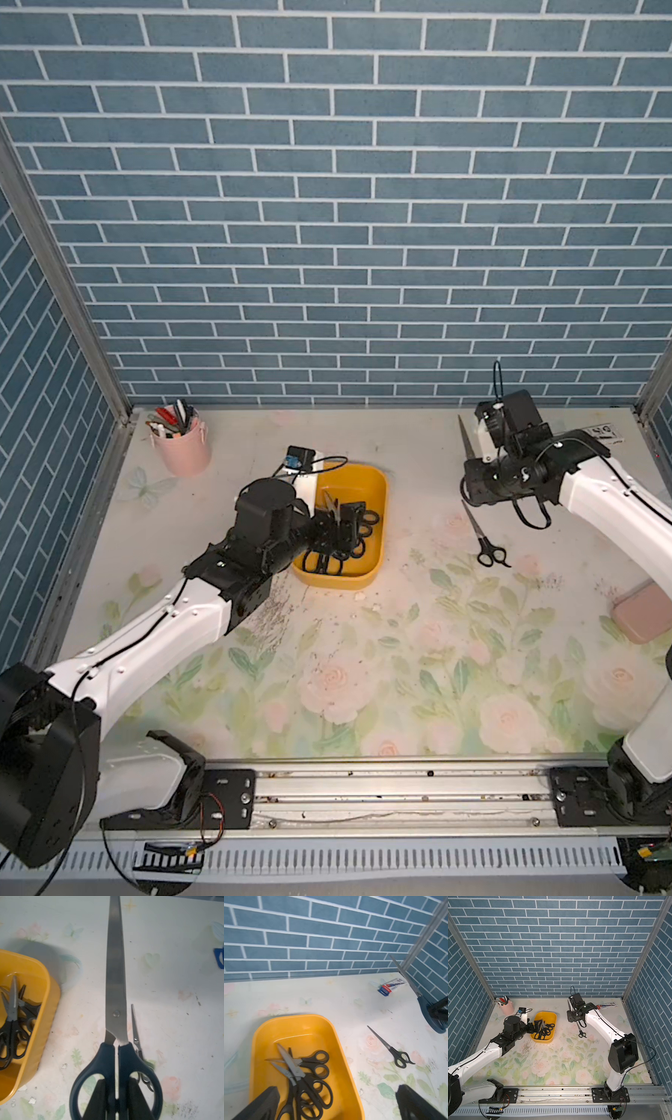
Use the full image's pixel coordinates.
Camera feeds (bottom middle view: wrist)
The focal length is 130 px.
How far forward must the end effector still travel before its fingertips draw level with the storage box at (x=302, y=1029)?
roughly 20.1 cm
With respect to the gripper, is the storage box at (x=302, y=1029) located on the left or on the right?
left
